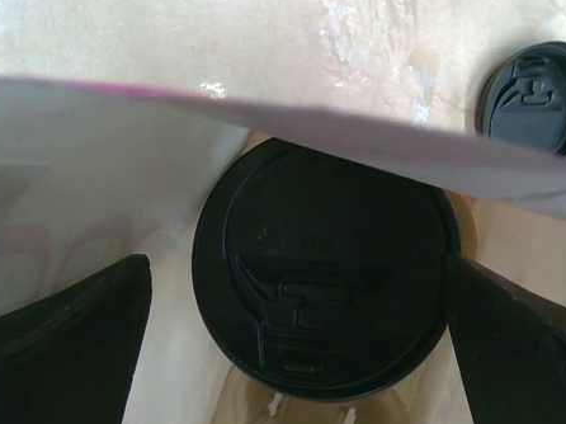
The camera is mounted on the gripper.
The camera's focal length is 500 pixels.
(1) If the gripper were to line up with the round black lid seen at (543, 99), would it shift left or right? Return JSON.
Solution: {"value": "right"}
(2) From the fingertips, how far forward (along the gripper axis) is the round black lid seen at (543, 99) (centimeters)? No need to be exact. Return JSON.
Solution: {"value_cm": 18}
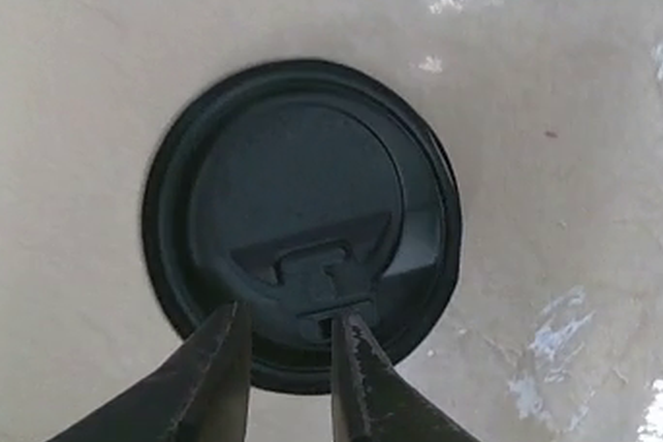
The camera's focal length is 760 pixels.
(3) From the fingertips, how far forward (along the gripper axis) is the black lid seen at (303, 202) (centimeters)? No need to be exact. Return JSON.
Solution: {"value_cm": 7}
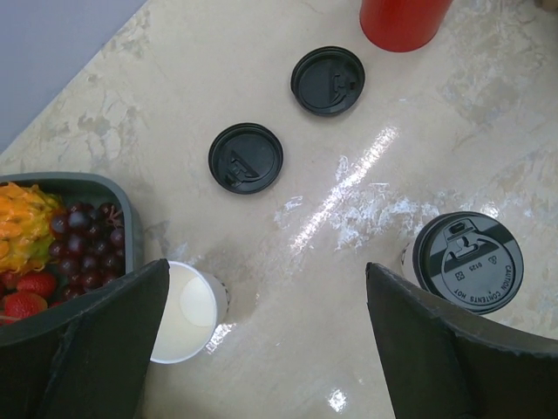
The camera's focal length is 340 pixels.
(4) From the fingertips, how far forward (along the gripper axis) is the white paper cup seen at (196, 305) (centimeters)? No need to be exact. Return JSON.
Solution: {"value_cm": 11}
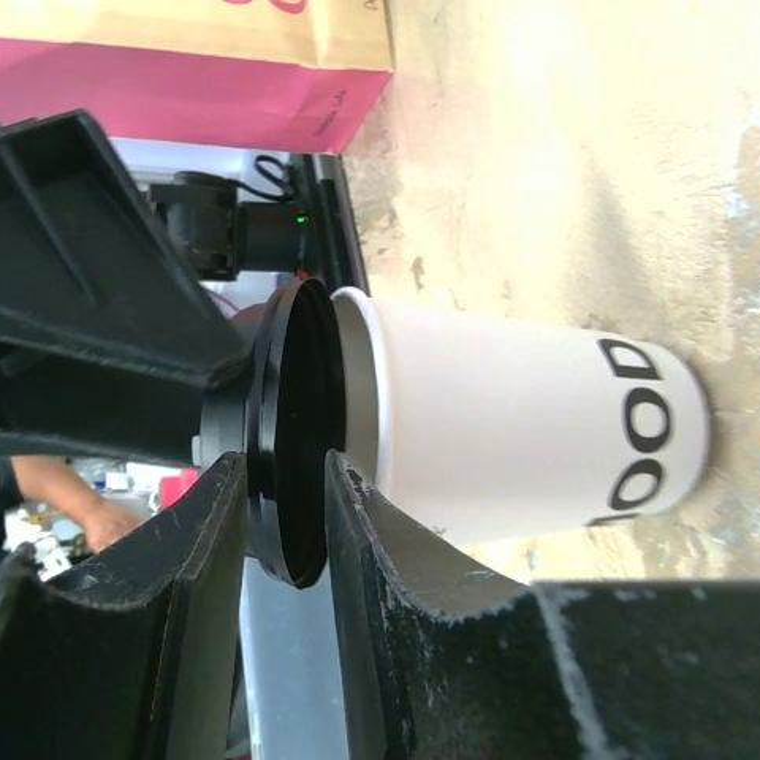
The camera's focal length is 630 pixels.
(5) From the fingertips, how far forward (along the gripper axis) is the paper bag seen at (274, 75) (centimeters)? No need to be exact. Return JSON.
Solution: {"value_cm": 33}
